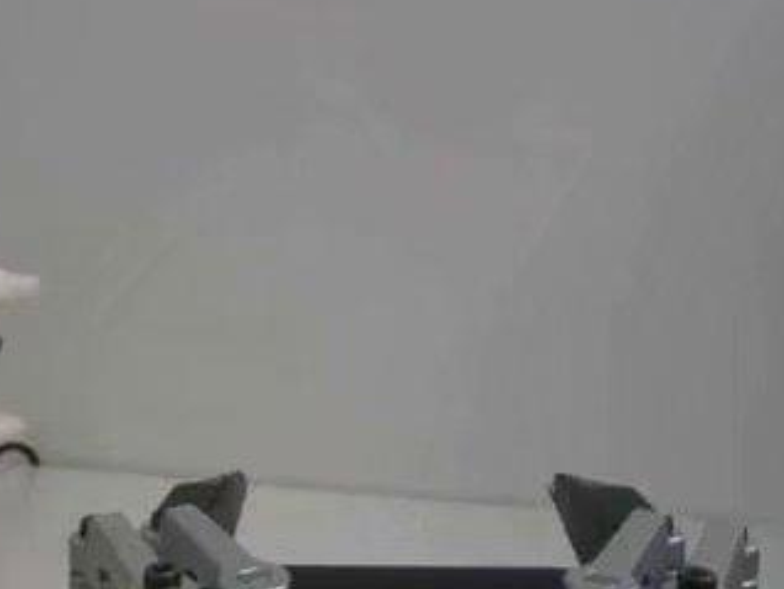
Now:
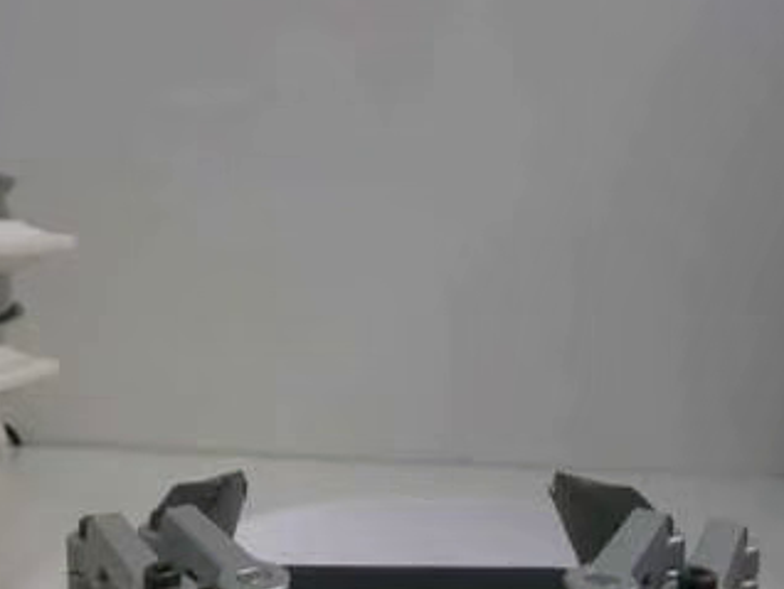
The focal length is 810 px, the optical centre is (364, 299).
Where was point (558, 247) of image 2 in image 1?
[611, 263]
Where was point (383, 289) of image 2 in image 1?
[415, 308]
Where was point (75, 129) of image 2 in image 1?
[89, 134]
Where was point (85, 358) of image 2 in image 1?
[102, 375]
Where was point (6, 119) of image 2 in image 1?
[19, 124]
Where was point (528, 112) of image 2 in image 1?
[579, 111]
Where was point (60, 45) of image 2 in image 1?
[72, 45]
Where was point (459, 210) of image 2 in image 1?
[500, 222]
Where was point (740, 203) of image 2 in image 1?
out of view
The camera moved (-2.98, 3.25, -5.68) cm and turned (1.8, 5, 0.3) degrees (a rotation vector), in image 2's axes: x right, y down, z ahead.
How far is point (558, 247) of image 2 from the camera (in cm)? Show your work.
Same point in image 1: (611, 263)
Lens distortion: small
Without the rotation = (611, 263) rotated by (-1.8, -5, -0.3) degrees = (535, 288)
Parallax in y = 288 - 247 = 41 px
Pixels from centre = 288 - 299 = -11 px
Depth = (focal length · move down - pixels from centre · move ahead) / parallax = (810 · 3.25 - (-11) · (-5.68)) / 41 = (2632.5 - 62.48) / 41 = 2570.02 / 41 = 62.7 cm
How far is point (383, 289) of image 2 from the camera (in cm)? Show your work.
Same point in image 1: (415, 308)
Lens distortion: small
Without the rotation = (415, 308) rotated by (-1.8, -5, -0.3) degrees = (344, 333)
Parallax in y = 333 - 289 = 44 px
Pixels from centre = 333 - 299 = 34 px
Depth = (focal length · move down - pixels from centre · move ahead) / parallax = (810 · 3.25 - 34 · (-5.68)) / 44 = (2632.5 - (-193.12)) / 44 = 2825.62 / 44 = 64.2 cm
